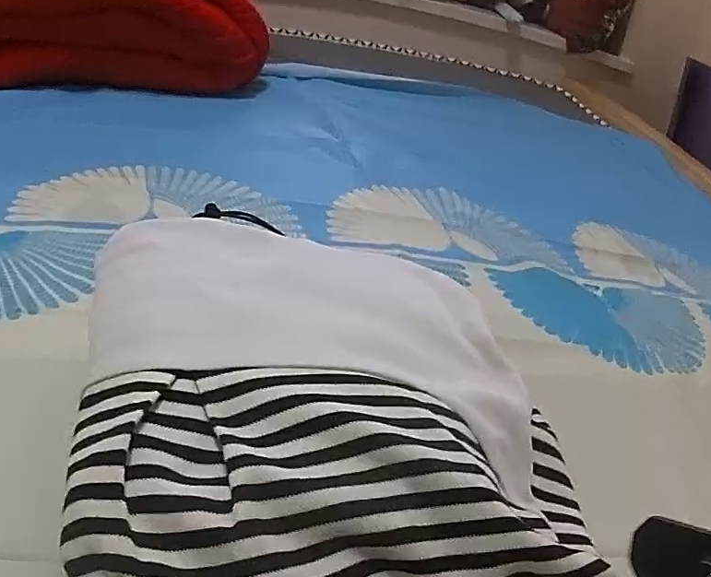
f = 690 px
### Which of these two is further from the camera: pixel (669, 156), pixel (363, 107)?
Pixel (669, 156).

### Now determine: pixel (705, 88) or pixel (391, 106), which is farther from the camera?
Pixel (705, 88).

### Say whether pixel (309, 423) is located less than 30 in from the camera that shot this. (yes/no)
Yes.

### Looking at this photo, is pixel (425, 70) farther from the camera than pixel (103, 529)? (yes/no)
Yes.

